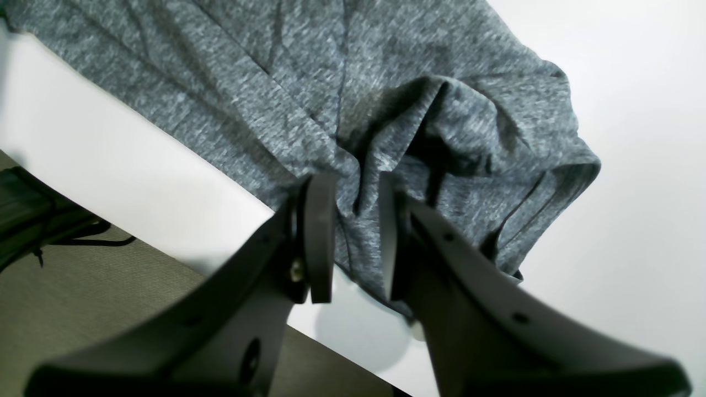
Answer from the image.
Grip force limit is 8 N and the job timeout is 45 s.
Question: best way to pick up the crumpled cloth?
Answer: Pinch a raised fold and lift slowly

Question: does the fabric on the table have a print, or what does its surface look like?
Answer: It has a mottled, heathered look with no visible print.

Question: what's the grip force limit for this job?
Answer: The grip force limit is 8 N.

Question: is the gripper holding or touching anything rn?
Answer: The gripper fingers are at the cloth, but it isn't clear whether they're gripping it.

Question: Which is closer to the camera if you compare the T-shirt at (442, 127) and the spot at pixel (508, 269)?
Answer: the T-shirt at (442, 127)

